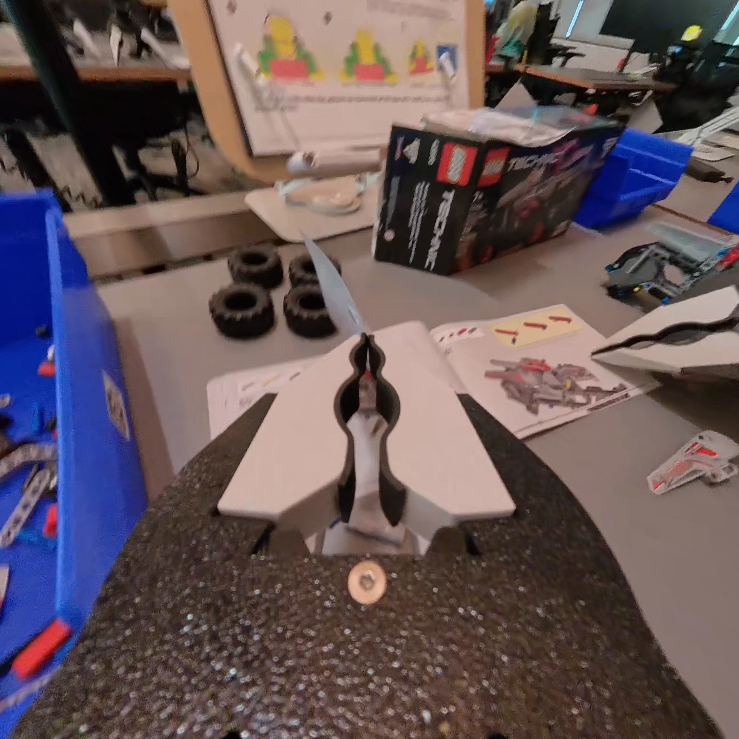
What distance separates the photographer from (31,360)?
0.795 feet

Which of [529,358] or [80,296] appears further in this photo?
[529,358]

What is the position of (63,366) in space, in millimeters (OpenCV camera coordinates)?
(-123, -1, 125)

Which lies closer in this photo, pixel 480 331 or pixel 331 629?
pixel 331 629

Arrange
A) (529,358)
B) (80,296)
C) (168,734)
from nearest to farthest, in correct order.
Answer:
(168,734)
(80,296)
(529,358)

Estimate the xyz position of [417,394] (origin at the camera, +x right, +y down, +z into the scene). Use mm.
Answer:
(15, 8, 97)

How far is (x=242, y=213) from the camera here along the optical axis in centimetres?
44.0

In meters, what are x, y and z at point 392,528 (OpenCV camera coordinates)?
(0.013, 0.095, 0.185)

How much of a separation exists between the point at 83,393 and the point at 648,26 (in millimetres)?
7126

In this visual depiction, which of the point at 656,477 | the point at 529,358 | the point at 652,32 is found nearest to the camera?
the point at 656,477

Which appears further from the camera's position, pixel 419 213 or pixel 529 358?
pixel 419 213

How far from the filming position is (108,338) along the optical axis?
0.788 feet

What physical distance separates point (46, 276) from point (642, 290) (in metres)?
0.624

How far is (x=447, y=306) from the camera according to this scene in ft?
1.124

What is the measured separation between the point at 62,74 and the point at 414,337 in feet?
2.105

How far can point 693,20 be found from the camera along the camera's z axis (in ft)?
12.178

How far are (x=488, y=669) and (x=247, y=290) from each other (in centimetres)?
30.3

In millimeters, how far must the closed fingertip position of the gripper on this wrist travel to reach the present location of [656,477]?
244

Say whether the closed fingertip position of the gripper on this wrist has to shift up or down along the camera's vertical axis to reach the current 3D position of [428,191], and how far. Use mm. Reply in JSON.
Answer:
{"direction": "up", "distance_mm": 168}

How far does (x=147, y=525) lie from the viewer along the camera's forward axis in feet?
0.202

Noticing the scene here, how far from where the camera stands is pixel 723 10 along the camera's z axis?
3.541 metres

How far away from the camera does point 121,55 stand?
1.093 metres

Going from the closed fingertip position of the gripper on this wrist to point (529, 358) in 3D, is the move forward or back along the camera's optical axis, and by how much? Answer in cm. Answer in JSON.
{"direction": "forward", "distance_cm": 14.2}

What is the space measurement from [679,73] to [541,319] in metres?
4.724

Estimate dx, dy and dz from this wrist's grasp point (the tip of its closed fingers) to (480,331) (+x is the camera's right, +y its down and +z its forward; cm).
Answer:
(11.0, -2.3, 15.5)

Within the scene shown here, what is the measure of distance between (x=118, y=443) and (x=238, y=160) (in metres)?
0.263

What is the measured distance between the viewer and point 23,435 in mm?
204
